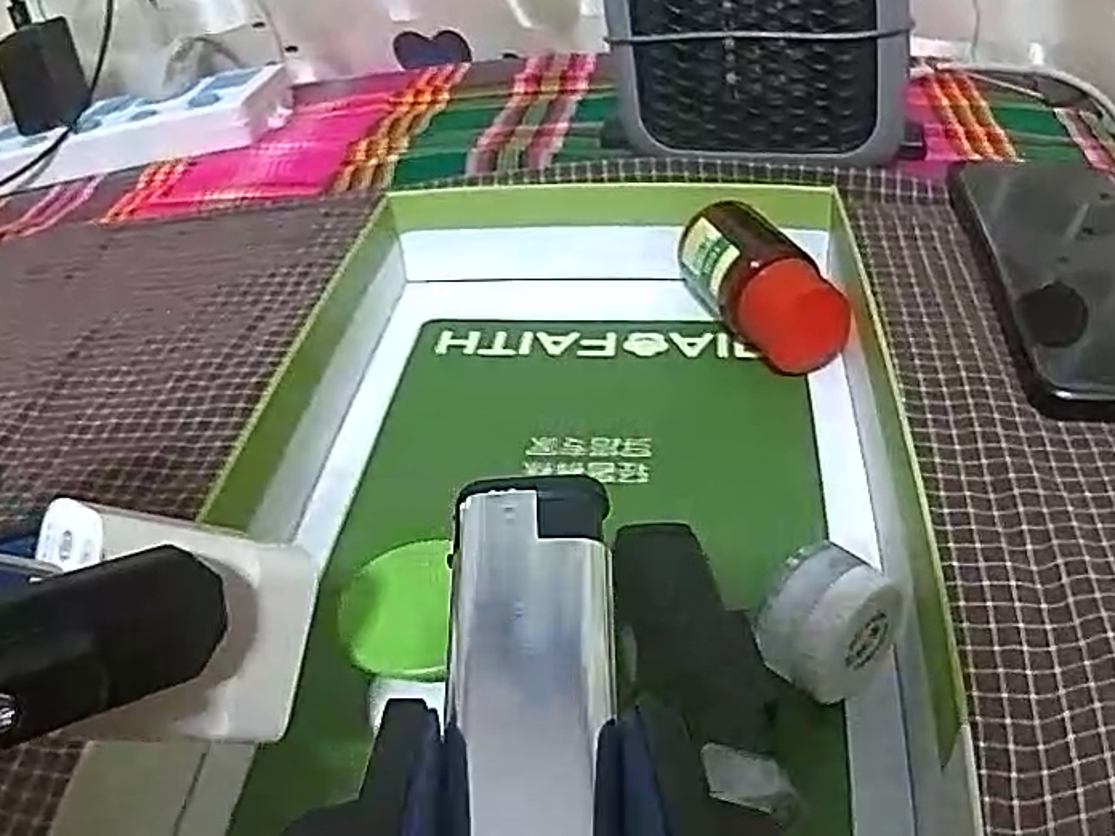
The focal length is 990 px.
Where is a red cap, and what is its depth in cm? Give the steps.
Location: (797, 314)
Edges: (753, 276), (835, 358)
Apparent size = √((835 − 753)² + (358 − 276)²) = 116 px
Actual size ≈ 3.2 cm
Distance from the camera = focal length × actual size ÷ apparent size = 990 × 3.2 ÷ 116 = 27.3 cm
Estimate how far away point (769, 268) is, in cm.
25.7
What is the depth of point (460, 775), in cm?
10.7
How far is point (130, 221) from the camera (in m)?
0.432
